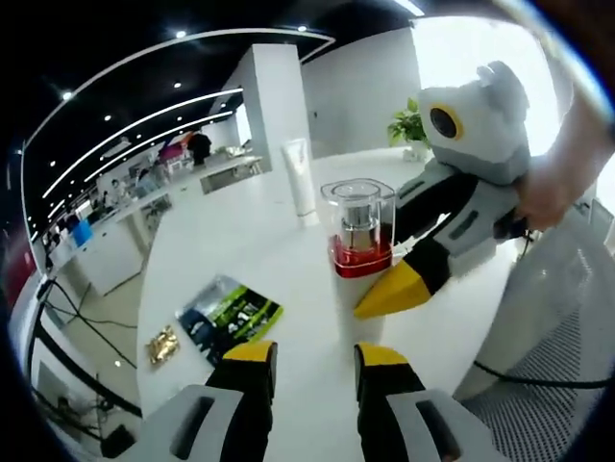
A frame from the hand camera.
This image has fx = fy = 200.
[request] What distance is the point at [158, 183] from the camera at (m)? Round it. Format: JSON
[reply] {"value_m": 2.87}
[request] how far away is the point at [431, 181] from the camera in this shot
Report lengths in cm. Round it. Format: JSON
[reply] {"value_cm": 13}
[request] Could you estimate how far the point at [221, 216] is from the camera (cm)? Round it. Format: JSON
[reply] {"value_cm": 60}
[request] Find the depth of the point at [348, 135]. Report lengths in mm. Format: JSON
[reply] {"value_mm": 2734}
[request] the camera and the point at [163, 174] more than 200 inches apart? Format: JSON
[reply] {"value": false}
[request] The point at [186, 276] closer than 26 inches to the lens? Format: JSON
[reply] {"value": true}
